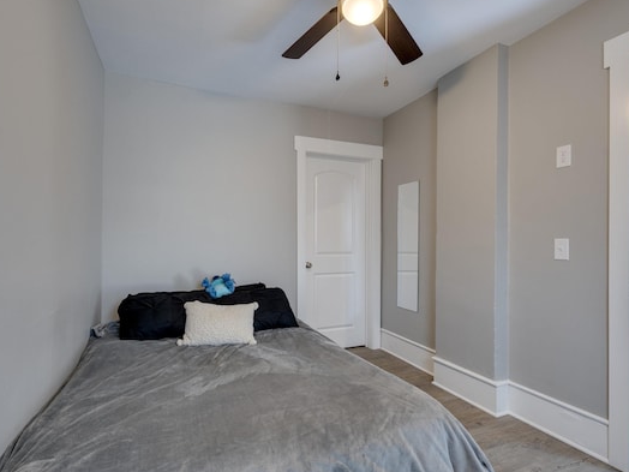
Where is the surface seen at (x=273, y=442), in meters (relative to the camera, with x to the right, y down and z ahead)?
(-0.13, 0.66, 1.12)

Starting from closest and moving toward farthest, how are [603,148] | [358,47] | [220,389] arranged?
[220,389] → [603,148] → [358,47]

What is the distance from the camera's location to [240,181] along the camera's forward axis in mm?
3180

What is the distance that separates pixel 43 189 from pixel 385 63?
2293 mm

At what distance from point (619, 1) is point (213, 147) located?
278 cm

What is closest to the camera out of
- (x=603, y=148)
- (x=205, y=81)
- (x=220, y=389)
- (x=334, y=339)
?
(x=220, y=389)

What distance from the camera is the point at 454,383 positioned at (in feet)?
8.88

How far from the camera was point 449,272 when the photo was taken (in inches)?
110

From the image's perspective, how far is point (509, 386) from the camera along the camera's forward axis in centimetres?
241

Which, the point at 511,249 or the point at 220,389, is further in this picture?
the point at 511,249

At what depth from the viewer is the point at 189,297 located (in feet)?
8.38

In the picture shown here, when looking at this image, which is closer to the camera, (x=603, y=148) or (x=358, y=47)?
(x=603, y=148)

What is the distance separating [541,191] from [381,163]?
181 cm

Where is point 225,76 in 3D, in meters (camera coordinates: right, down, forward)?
(-0.71, -1.27, 2.83)

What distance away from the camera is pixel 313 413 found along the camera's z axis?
1.27 metres

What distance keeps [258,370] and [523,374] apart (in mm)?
1773

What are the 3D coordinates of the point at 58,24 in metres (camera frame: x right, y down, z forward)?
(-1.18, -0.97, 1.62)

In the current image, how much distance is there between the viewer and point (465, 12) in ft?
6.74

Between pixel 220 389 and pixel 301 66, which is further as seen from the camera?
pixel 301 66

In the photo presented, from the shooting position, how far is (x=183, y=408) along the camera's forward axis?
4.33 feet

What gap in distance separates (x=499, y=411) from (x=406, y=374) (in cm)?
86

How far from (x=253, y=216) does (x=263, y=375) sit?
181cm

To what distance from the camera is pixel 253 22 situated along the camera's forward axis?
2146 mm
